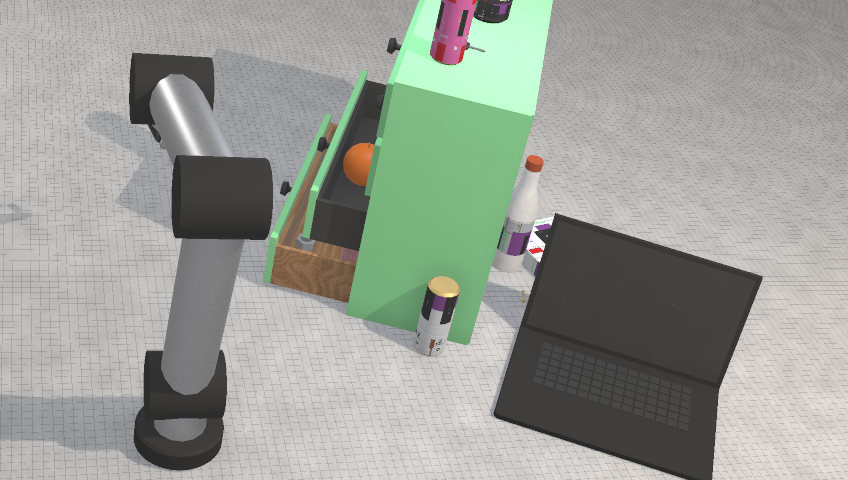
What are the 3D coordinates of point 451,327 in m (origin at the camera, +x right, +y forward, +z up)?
(0.046, 2.121, -0.147)

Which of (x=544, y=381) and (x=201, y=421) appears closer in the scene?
(x=201, y=421)

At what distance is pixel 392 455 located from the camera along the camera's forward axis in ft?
6.205

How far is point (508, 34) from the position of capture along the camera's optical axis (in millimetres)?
2096

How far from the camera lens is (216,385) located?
1735mm

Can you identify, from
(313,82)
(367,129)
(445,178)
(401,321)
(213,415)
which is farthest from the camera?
(313,82)

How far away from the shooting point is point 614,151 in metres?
2.789

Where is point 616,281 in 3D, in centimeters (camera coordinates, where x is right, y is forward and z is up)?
(32.5, 212.4, -7.0)

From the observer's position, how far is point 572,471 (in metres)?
1.940

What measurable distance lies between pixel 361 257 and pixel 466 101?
343 millimetres

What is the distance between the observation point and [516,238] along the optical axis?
7.507 ft

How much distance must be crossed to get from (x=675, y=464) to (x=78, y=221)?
3.593ft

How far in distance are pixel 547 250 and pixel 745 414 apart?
43.7cm

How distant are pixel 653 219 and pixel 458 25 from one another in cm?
84.0

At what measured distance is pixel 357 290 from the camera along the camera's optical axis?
2.107 metres

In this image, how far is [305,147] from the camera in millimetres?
2548

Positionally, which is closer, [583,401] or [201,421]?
[201,421]
